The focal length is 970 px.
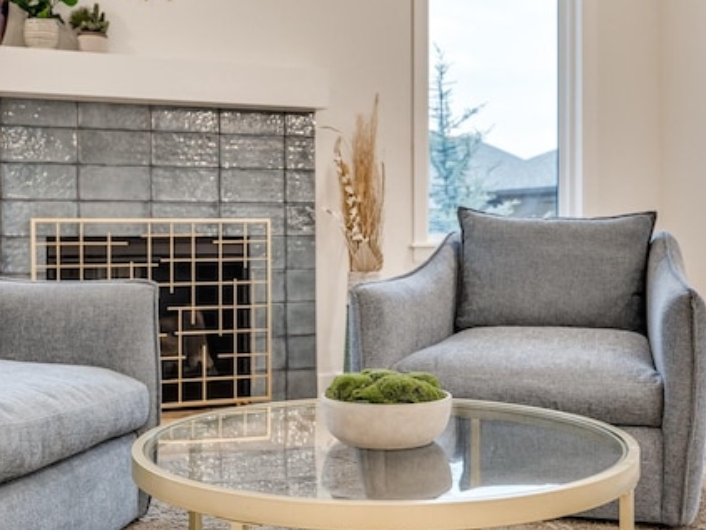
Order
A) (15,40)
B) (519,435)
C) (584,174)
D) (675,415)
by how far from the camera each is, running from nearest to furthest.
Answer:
(519,435) < (675,415) < (15,40) < (584,174)

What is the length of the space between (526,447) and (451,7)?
3.33 m

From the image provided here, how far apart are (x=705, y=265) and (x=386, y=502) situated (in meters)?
3.59

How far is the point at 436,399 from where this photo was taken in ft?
5.21

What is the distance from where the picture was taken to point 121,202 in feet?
12.4

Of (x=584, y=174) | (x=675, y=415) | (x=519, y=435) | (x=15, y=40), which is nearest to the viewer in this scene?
(x=519, y=435)

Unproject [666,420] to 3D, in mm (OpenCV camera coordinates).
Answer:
(710, 353, 2182)

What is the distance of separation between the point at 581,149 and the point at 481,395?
260 cm

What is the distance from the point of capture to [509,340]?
8.31 feet

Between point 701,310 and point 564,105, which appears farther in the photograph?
point 564,105

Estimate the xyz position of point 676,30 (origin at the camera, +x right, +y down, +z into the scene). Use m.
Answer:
(1.57, -1.14, 4.66)

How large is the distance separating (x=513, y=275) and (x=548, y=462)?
1.41m

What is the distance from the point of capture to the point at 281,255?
4.04 m

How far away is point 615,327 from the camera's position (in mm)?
2759

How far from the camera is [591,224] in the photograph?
290 cm

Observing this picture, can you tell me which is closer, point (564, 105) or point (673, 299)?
point (673, 299)

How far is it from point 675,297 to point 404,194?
2.16 metres

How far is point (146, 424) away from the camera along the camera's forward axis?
2221mm

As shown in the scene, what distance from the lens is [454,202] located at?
4.54 m

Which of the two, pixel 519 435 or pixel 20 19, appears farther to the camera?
pixel 20 19

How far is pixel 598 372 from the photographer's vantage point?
7.37 feet

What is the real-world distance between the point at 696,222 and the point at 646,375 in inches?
99.6

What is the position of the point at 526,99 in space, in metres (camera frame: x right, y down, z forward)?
(0.85, -0.81, 4.71)
